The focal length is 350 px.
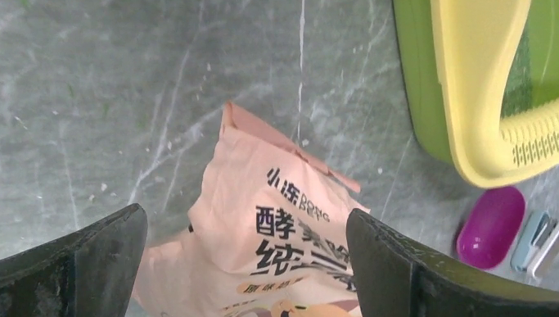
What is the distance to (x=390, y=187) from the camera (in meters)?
0.449

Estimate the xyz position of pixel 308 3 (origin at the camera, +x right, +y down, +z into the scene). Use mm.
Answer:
(30, -163, 379)

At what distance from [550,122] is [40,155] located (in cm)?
54.9

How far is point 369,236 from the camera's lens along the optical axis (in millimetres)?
118

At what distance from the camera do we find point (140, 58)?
1.002 feet

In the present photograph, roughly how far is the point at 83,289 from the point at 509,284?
10.3 cm

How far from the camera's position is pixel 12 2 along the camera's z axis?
26.0 cm

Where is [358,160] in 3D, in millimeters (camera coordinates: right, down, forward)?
(92, 2, 422)

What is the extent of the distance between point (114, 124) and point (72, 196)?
2.77 inches

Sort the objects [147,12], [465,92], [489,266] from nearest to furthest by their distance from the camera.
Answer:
1. [147,12]
2. [465,92]
3. [489,266]

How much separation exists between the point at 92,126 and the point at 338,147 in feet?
0.834

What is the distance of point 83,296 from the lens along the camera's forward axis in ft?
0.305

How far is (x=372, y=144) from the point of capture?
0.431 meters

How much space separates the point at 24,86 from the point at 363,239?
0.284m

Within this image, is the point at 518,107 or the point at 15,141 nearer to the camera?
the point at 15,141

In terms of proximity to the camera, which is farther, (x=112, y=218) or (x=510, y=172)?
(x=510, y=172)

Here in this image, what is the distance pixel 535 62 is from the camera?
53.2 cm

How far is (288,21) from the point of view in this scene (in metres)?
0.370

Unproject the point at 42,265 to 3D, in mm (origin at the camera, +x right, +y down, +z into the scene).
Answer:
(-55, 25, 78)

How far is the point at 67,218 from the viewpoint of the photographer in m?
0.286

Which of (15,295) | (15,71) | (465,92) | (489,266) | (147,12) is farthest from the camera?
(489,266)

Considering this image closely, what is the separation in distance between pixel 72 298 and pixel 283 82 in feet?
1.023

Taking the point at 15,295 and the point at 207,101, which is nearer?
the point at 15,295
